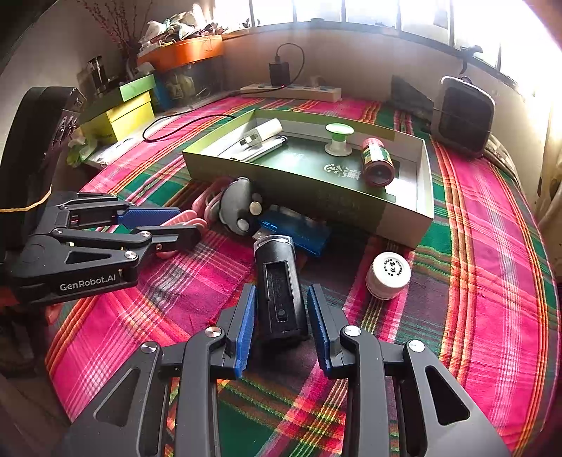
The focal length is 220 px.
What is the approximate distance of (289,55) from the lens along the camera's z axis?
1.486 ft

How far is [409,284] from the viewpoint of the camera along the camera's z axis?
0.431ft

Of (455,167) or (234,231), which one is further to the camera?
(455,167)

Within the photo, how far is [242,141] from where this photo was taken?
25.1 cm

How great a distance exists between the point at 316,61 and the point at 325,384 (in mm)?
652

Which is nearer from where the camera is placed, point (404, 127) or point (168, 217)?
point (168, 217)

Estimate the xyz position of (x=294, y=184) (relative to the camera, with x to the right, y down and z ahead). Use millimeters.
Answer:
(12, -40, 166)

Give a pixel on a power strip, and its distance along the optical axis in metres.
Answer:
(292,91), 0.435 metres

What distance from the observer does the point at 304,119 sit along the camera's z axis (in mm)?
263

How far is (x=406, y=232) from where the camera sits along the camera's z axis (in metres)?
0.14

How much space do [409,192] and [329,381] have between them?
0.622ft

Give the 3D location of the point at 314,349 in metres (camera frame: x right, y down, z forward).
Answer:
(0.020, 0.065, 0.111)

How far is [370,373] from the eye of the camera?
0.05 metres

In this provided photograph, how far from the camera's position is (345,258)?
0.496 feet

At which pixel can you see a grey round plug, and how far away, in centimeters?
[239, 207], 16.1 centimeters

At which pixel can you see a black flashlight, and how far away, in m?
(279,292), 0.109 m

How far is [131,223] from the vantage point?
148 mm

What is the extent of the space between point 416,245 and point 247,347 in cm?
14.4

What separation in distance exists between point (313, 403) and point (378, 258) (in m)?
0.10

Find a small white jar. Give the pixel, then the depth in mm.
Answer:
[388,276], 118 mm

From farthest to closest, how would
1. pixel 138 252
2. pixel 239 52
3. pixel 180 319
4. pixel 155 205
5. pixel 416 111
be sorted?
pixel 239 52, pixel 416 111, pixel 155 205, pixel 180 319, pixel 138 252
